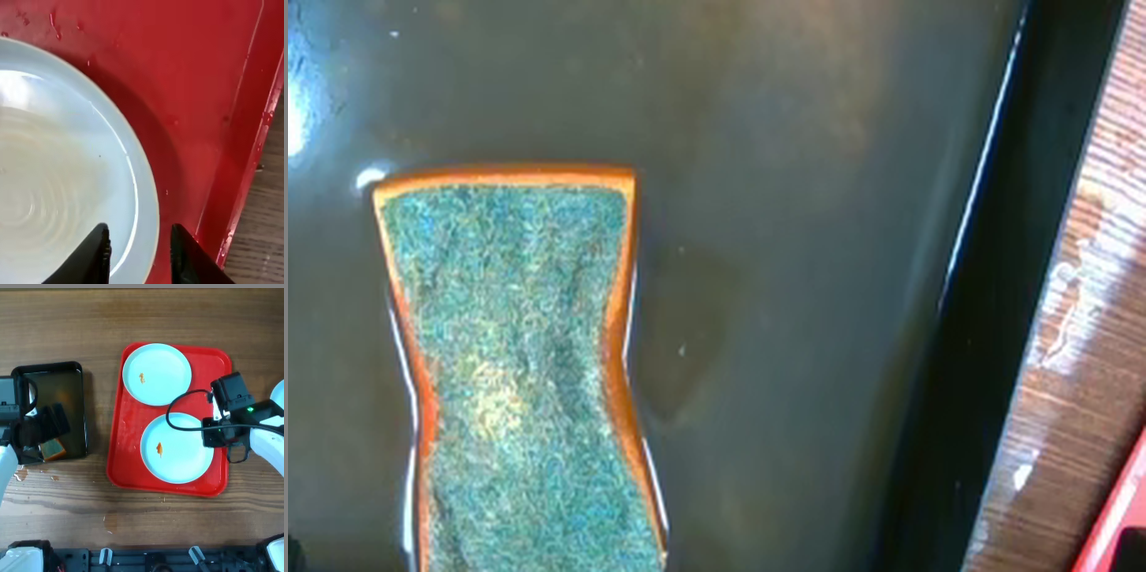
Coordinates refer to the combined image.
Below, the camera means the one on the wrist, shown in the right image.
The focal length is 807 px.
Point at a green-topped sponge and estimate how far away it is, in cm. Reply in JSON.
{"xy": [521, 387], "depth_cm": 17.0}
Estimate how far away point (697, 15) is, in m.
0.192
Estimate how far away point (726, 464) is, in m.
0.205
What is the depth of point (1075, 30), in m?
0.188
